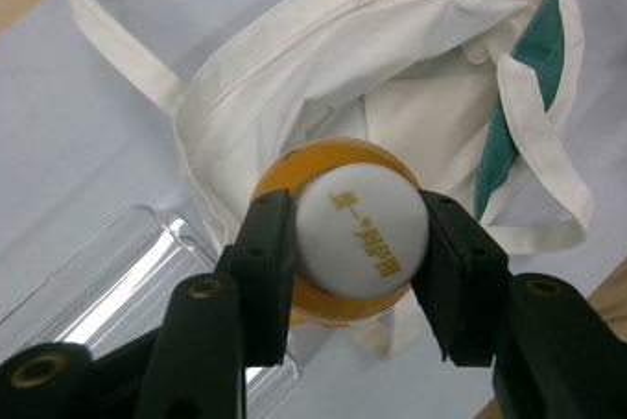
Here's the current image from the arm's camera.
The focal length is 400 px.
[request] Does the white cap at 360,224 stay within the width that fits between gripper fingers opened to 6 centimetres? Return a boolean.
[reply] True
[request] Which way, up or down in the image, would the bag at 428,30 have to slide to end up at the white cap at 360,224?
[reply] Down.
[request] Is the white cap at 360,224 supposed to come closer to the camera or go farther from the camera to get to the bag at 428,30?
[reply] Farther.
